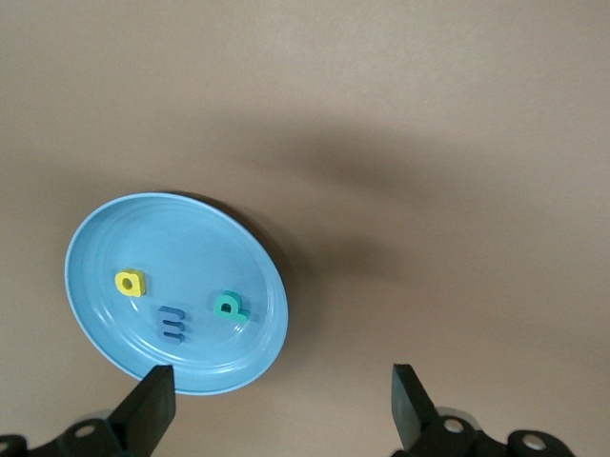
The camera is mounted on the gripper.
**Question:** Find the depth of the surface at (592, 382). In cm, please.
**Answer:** 31.8 cm

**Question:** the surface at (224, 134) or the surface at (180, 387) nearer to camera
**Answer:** the surface at (224, 134)

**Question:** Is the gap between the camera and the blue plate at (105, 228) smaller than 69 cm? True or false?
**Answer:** true

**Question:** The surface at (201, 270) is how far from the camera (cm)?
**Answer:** 32.0 cm

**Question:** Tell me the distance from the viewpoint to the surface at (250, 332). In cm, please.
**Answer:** 33.3 cm

